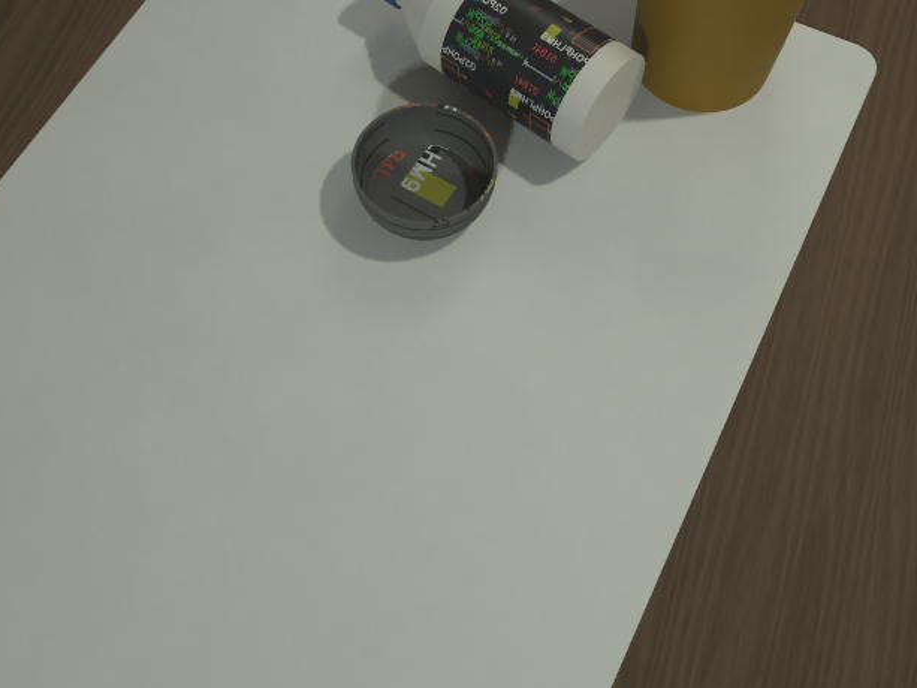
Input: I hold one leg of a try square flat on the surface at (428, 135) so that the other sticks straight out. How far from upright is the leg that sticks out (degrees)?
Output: 66
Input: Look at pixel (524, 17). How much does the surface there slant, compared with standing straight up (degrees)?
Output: 86
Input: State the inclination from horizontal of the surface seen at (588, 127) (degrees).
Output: 89
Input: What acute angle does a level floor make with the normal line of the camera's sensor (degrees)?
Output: 64
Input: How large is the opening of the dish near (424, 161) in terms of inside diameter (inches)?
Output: 2.8
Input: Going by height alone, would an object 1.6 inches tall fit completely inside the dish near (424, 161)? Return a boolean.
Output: False
